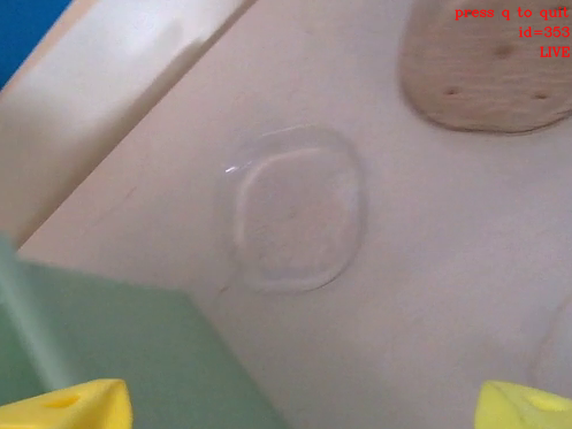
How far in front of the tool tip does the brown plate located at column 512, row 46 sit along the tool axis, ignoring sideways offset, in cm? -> 29.1 cm.
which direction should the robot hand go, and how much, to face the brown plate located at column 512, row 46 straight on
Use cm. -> Right by 15.4 cm, then up by 5.2 cm.
